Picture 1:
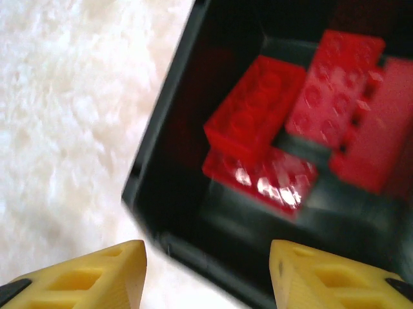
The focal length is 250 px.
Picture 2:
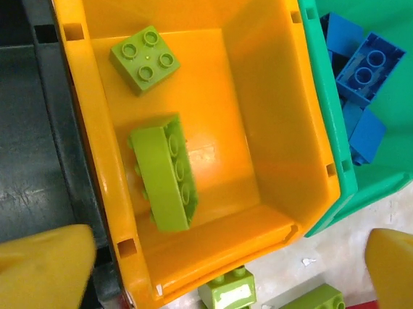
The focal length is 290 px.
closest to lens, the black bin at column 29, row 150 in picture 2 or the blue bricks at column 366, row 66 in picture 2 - the black bin
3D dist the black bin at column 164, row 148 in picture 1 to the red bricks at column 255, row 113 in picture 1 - 58 mm
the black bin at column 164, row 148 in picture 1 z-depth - 138 mm
